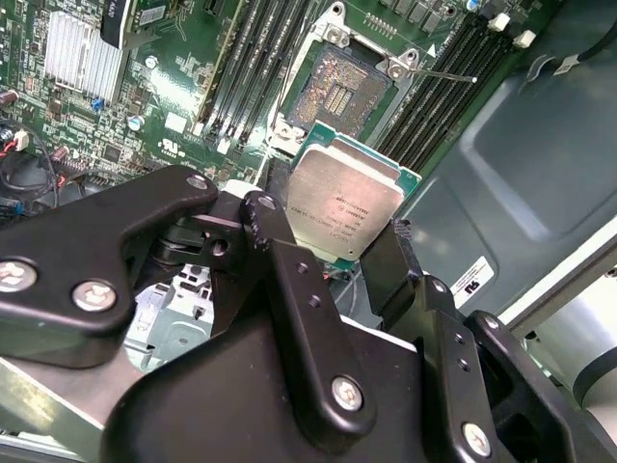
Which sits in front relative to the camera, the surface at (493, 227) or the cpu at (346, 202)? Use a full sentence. Comparing the surface at (493, 227) with the cpu at (346, 202), the nearer to the camera is the cpu at (346, 202).
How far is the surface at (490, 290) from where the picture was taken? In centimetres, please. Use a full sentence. The distance from the camera to the surface at (490, 290) is 19.4 centimetres.
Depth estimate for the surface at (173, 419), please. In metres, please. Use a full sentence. From the viewpoint of this photo, the surface at (173, 419) is 0.053 metres away.
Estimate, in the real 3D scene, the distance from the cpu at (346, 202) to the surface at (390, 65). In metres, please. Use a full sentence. distance from the cpu at (346, 202) to the surface at (390, 65) is roughly 0.144 metres
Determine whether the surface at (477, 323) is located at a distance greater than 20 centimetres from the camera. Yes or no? no
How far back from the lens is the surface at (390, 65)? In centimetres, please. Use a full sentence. Measured from the camera, the surface at (390, 65) is 24.4 centimetres away.
